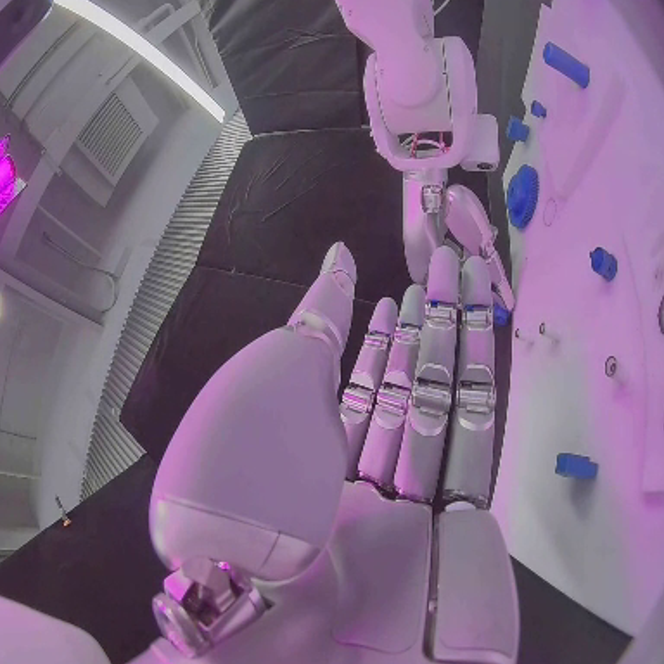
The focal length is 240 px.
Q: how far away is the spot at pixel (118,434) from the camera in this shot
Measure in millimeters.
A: 959
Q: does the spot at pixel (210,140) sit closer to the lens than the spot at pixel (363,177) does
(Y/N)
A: N.
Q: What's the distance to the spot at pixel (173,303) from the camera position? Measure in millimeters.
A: 1059
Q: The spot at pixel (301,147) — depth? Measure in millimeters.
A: 1147
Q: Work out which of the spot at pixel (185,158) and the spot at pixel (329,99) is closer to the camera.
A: spot at pixel (329,99)
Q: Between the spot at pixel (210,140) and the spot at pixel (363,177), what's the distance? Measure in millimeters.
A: 1511
